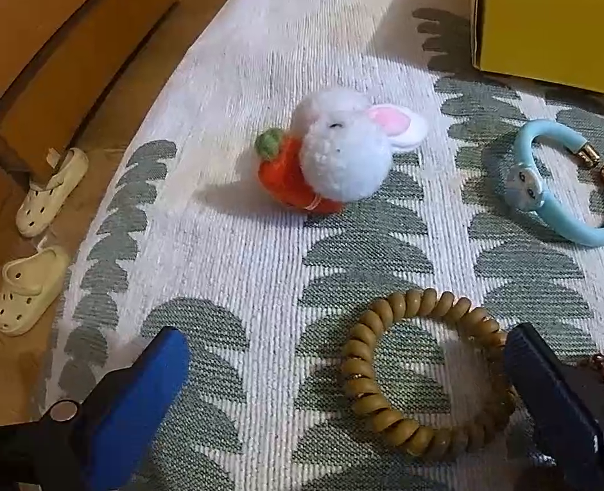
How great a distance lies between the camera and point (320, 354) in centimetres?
12.2

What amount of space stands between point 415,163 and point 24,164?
2.663 ft

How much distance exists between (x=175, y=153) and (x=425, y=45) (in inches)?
5.92

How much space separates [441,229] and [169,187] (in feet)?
0.412

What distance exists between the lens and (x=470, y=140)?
16.2 cm

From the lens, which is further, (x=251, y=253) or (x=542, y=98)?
(x=542, y=98)

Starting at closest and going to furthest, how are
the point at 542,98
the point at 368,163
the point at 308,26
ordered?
the point at 368,163 < the point at 542,98 < the point at 308,26

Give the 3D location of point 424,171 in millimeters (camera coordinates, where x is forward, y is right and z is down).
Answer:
(156, 50, -30)

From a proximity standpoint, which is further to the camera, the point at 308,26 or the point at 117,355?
the point at 308,26

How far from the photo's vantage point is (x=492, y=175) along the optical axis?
15.2 cm

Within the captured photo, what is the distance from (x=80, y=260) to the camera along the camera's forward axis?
19.1 centimetres

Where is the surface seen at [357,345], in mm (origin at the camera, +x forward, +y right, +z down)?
(115, 16, 30)

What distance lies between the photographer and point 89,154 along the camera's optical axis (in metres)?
0.845

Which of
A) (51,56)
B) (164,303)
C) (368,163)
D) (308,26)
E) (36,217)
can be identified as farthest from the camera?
(36,217)

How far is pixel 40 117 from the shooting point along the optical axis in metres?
0.649

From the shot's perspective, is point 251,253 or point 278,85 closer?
point 251,253

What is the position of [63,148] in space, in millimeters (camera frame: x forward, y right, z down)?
(755, -539, -204)

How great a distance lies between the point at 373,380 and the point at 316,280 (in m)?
0.041

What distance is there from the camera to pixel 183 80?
0.810 feet

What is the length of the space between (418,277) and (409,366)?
0.108 feet

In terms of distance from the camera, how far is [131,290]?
153 mm

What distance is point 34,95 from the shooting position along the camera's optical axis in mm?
613

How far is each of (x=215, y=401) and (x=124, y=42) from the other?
1.008 metres
